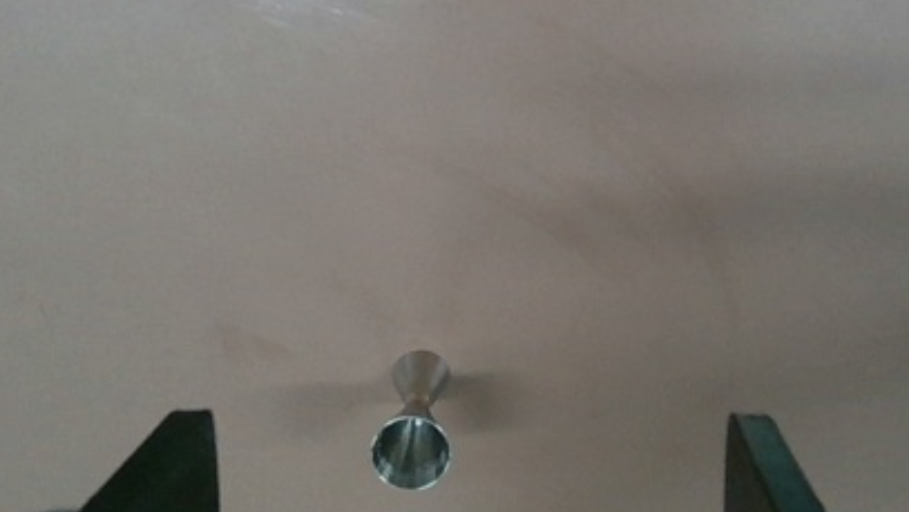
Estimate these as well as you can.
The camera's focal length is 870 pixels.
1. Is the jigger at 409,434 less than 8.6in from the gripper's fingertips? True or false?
False.
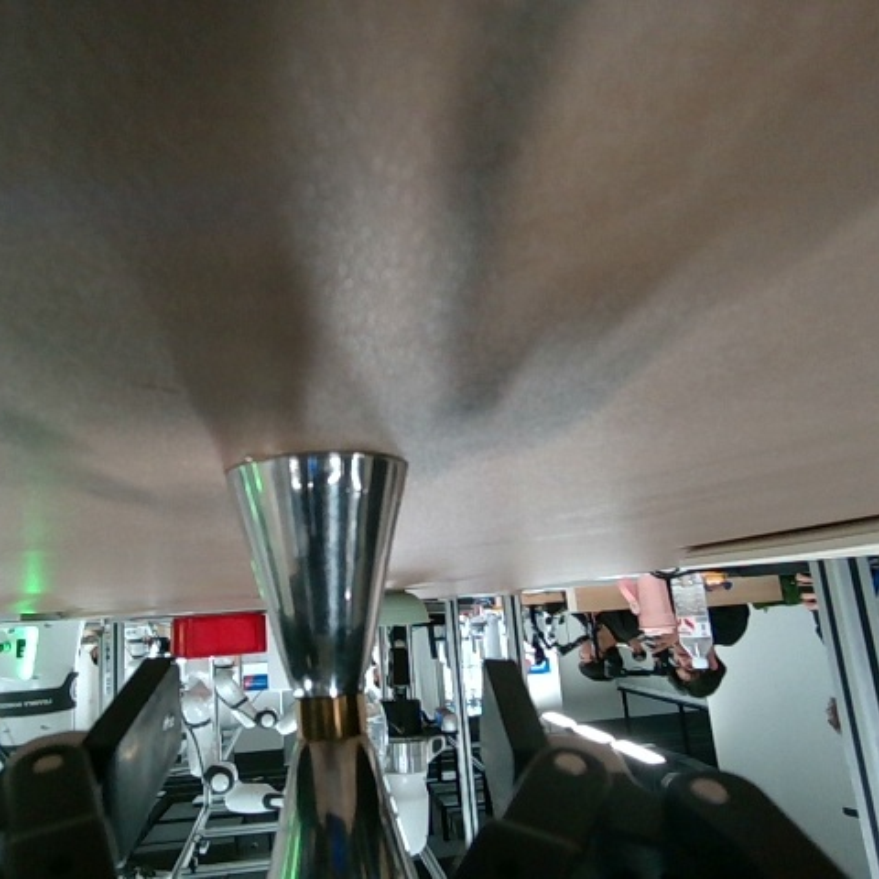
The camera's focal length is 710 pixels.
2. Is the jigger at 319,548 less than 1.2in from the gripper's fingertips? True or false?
False.
